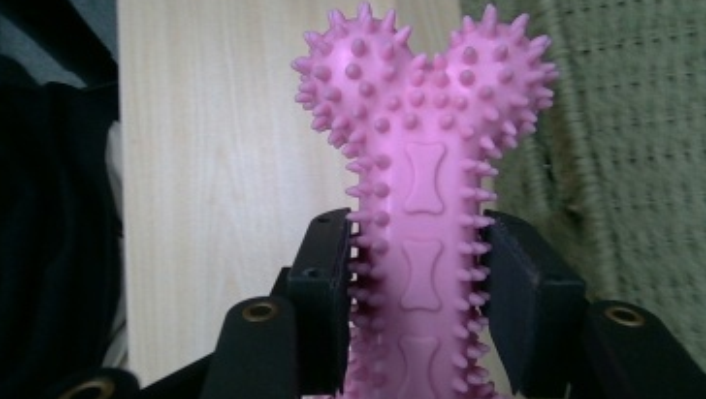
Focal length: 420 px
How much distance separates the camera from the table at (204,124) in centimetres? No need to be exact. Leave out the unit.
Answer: 29
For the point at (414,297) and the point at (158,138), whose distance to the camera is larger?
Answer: point at (158,138)
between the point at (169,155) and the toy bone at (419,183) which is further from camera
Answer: point at (169,155)
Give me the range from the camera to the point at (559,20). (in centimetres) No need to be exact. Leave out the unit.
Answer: 26
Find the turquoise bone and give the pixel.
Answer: turquoise bone not found
